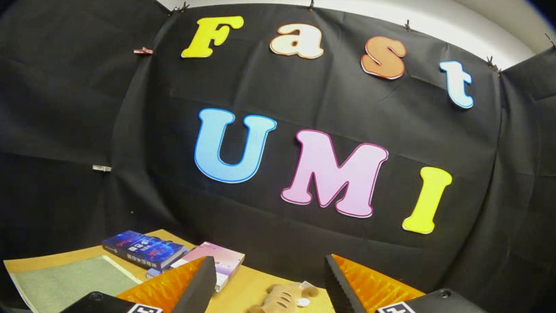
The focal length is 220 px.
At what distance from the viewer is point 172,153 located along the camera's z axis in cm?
99.5

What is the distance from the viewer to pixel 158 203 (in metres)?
1.004

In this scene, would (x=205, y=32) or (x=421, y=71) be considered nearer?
(x=421, y=71)

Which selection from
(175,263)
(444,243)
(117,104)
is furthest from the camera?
(117,104)

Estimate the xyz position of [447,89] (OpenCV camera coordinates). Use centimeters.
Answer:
(76.8, -36.2, 76.5)

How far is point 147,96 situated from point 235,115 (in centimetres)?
59.7

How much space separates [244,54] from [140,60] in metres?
0.733

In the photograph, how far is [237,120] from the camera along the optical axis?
0.936m

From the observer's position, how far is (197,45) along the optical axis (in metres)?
1.064

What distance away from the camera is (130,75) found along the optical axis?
106.6 cm

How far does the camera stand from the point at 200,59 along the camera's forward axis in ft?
3.396

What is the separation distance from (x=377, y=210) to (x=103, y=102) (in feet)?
4.727

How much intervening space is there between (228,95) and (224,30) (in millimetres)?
495

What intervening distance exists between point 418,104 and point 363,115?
0.870 feet

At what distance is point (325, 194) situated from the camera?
825mm

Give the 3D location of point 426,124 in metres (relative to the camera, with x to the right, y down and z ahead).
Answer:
(0.612, -0.161, 0.779)

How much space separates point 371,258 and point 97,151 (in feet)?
4.643

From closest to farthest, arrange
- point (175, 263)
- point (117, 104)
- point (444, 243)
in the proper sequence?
1. point (175, 263)
2. point (444, 243)
3. point (117, 104)

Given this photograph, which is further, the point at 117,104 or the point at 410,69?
the point at 117,104

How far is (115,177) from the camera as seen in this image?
0.986 meters

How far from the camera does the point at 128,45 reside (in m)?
0.987

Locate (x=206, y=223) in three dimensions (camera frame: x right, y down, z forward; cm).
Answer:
(-31.3, 33.7, 91.6)
